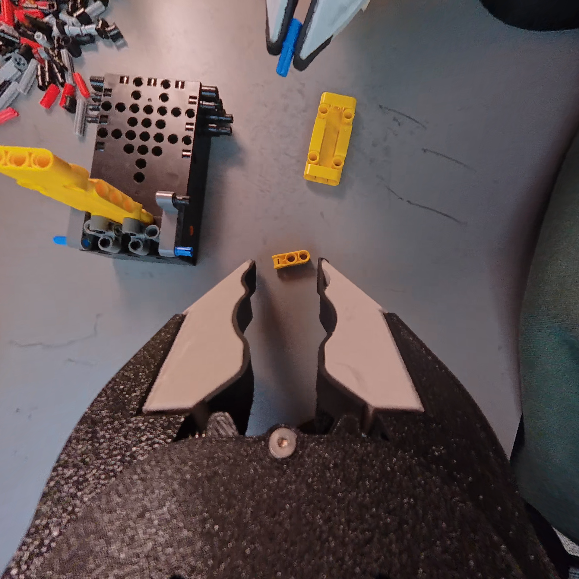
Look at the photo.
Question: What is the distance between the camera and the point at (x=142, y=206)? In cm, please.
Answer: The camera is 12.5 centimeters from the point at (x=142, y=206).

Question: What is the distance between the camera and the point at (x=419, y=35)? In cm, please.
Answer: The camera is 16.7 centimeters from the point at (x=419, y=35).

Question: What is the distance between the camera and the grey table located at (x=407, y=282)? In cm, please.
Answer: The camera is 15.8 centimeters from the grey table located at (x=407, y=282).

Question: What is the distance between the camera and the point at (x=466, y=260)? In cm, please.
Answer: The camera is 15.9 centimeters from the point at (x=466, y=260).

